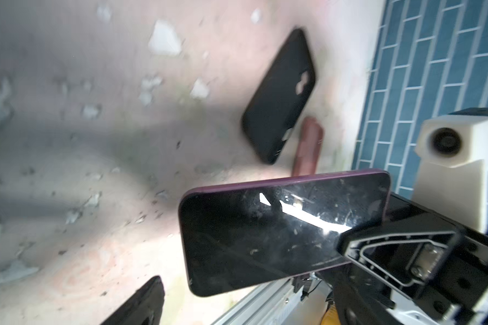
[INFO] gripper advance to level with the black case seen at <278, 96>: 18.1 centimetres
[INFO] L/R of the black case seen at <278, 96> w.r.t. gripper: right
